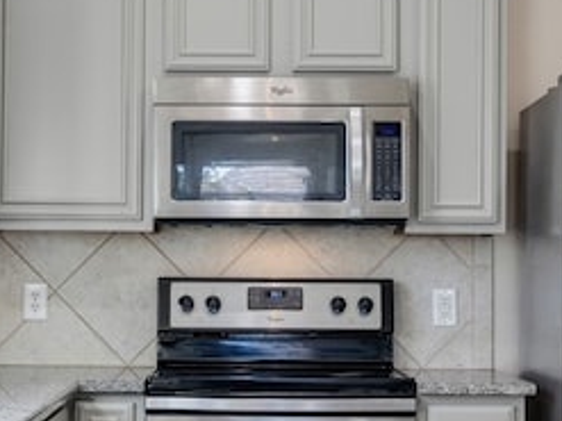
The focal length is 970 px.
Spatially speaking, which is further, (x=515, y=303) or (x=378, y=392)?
(x=515, y=303)

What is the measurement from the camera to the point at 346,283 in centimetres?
320

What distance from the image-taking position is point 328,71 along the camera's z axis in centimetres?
307

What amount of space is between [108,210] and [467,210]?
3.66 feet

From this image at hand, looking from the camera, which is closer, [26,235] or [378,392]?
[378,392]

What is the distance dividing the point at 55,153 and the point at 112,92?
26 centimetres

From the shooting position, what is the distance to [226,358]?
10.3 ft

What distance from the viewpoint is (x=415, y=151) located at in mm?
3035

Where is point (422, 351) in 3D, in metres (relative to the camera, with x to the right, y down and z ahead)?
(0.48, 0.48, 3.29)

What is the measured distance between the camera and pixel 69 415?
2760 mm

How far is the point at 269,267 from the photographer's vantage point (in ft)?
10.8

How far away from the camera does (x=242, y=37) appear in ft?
10.1

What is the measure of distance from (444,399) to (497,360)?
0.57m

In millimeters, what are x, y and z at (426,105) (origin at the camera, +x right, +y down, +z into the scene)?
(448, -318, 3046)

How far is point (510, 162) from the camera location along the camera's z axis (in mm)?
3332

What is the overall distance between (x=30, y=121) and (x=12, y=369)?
80cm

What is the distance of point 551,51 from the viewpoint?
342 centimetres

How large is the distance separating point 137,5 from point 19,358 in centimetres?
123

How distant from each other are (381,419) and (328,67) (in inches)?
43.1

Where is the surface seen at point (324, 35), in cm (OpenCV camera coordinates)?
(13, -54, 307)
